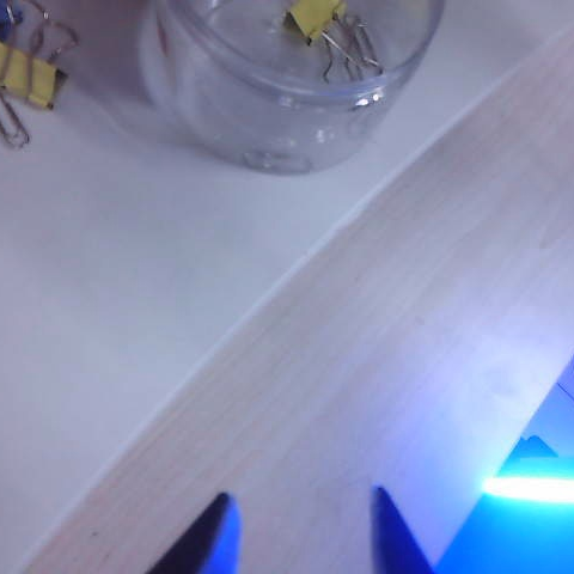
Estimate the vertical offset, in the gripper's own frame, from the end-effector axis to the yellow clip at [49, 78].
It's 4.9 cm up in the gripper's frame.

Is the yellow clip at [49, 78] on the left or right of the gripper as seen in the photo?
Going by the photo, left.

